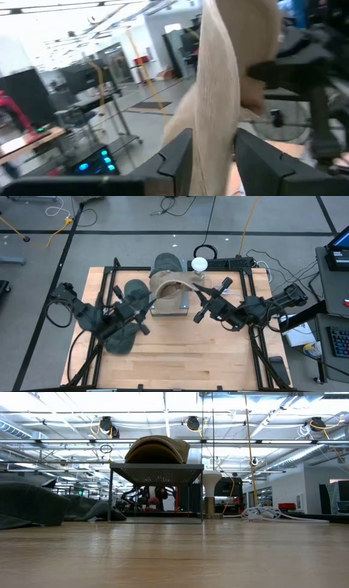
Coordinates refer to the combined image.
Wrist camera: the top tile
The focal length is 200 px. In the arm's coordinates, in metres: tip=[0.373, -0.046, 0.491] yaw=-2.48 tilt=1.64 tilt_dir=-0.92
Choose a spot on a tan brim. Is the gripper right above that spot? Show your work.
Tan brim: pixel (216, 105)
Where the gripper would land: (212, 134)
Offset right in the picture ≈ 0.006 m
Offset up in the picture ≈ 0.001 m
Picture right, in the arm's axes = (cos(yaw), sin(yaw)) = (cos(-2.48), sin(-2.48)) = (-0.789, -0.614)
Picture up, in the arm's axes = (-sin(yaw), cos(yaw)) = (0.614, -0.789)
Move = offset right · picture right + offset up · picture up = 0.006 · (-0.789, -0.614) + 0.001 · (0.614, -0.789) = (-0.004, -0.004) m
Target = tip + move = (0.373, -0.046) + (-0.004, -0.004) = (0.369, -0.050) m
Distance to move = √((-0.004)² + (-0.004)²) = 0.006 m
Lined up (within 0.02 m)? 0.006 < 0.02, so yes
